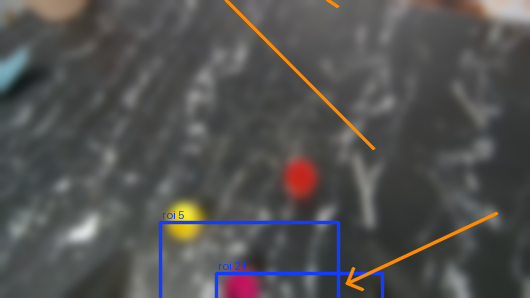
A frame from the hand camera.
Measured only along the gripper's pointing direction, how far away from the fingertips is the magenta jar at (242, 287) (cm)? 7.1 centimetres
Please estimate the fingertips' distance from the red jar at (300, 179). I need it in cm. 16.4 centimetres
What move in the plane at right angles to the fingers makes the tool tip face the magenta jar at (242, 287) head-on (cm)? 0.7 centimetres to the left and 13.5 centimetres down
